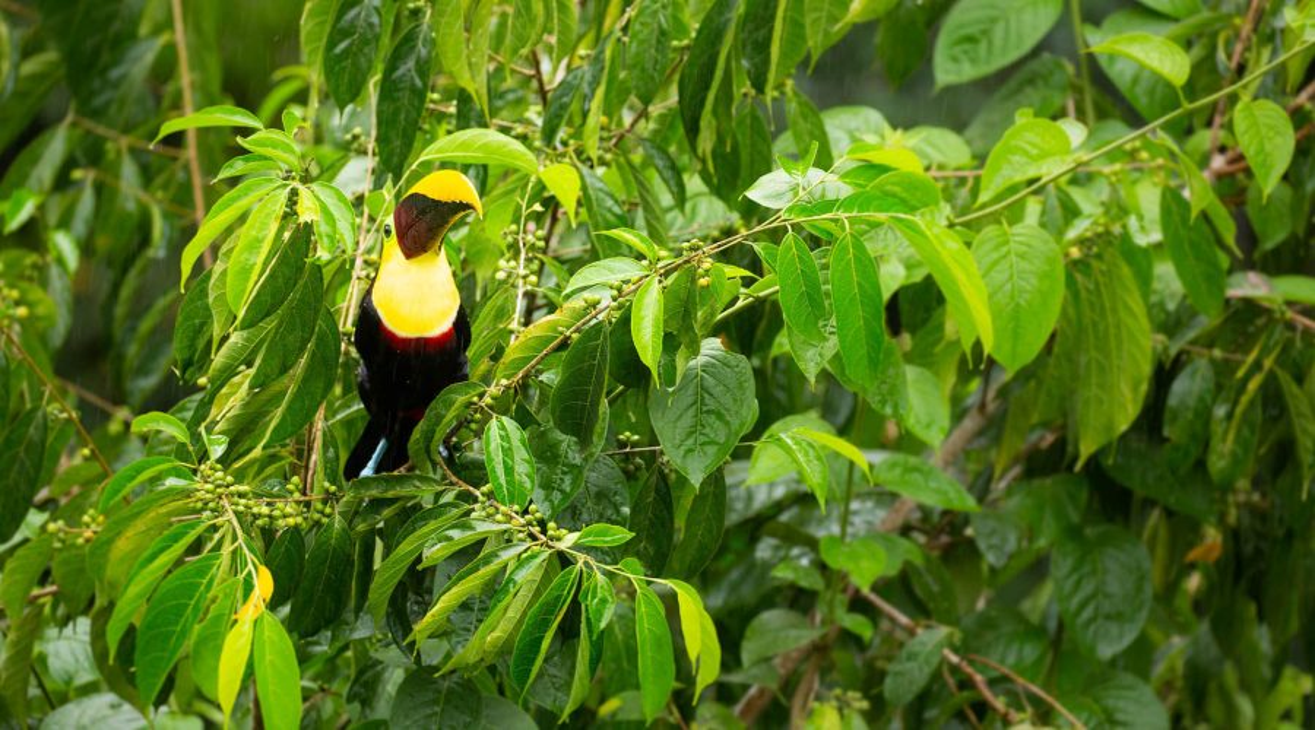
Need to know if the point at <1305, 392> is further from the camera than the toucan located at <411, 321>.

yes

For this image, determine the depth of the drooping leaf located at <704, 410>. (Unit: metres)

2.552 metres

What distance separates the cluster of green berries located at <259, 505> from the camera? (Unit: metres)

2.621 metres

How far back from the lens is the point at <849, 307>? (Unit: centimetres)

240.2 centimetres

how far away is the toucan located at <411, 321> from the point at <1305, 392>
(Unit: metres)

1.900 metres

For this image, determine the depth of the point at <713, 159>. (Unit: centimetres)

320.9 centimetres

